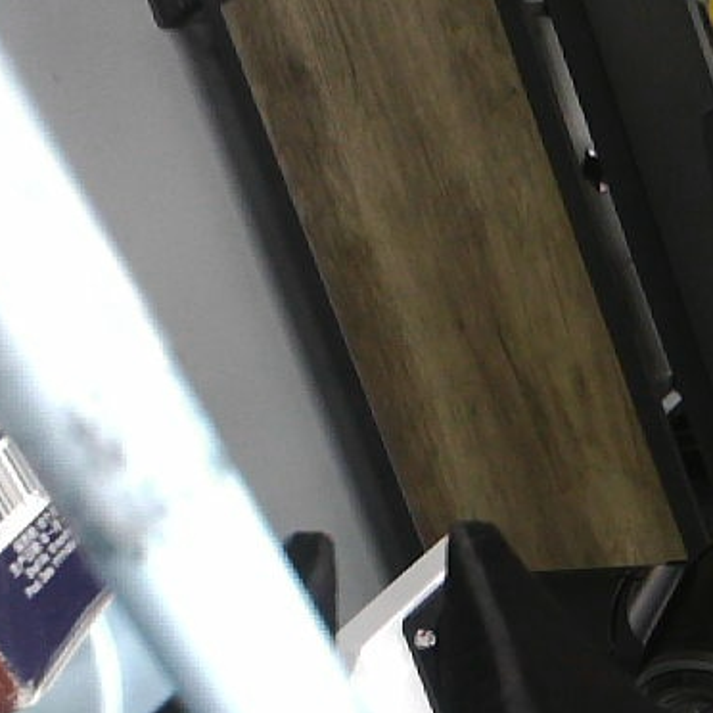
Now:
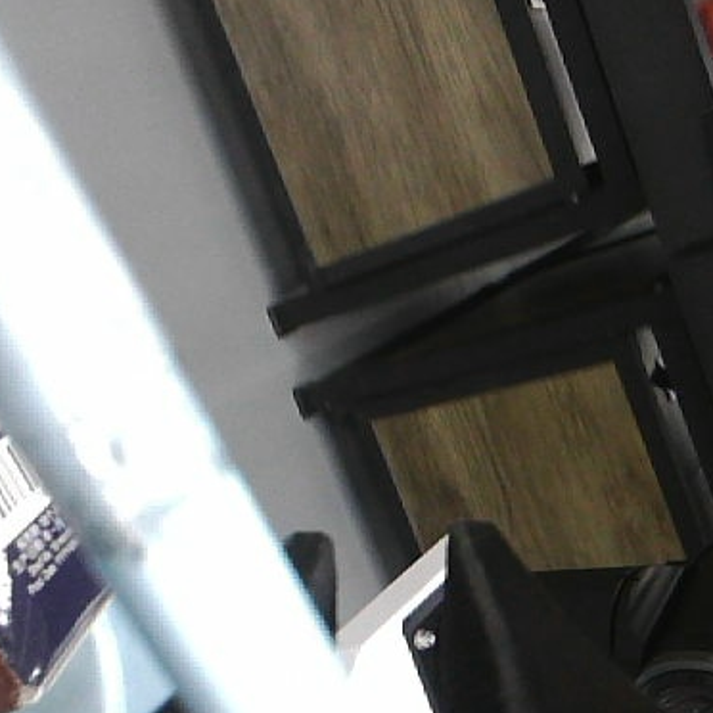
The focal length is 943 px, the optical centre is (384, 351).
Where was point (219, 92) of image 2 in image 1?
[217, 85]
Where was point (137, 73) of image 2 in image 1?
[134, 66]
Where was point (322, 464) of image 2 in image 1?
[321, 457]
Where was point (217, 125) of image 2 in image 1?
[215, 118]
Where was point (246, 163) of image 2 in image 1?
[244, 156]
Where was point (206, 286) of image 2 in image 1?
[204, 279]
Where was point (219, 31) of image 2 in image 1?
[217, 24]
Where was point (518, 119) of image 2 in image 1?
[516, 110]
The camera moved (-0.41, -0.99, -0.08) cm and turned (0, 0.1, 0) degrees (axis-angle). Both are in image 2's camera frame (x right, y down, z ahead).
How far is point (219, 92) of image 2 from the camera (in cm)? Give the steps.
Same point in image 1: (217, 85)
Lens distortion: small
Corrected for the turn = (217, 85) rotated by (0, -0.1, 0) degrees = (215, 85)
Shift in y = 85 - 92 = -7 px, too small to triangulate
Estimated depth ≈ 139.8 cm
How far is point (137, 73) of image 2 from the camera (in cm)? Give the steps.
Same point in image 1: (134, 66)
Lens distortion: small
Corrected for the turn = (134, 66) rotated by (0, -0.1, 0) degrees = (132, 66)
Shift in y = 66 - 73 = -7 px, too small to triangulate
Estimated depth ≈ 130.5 cm
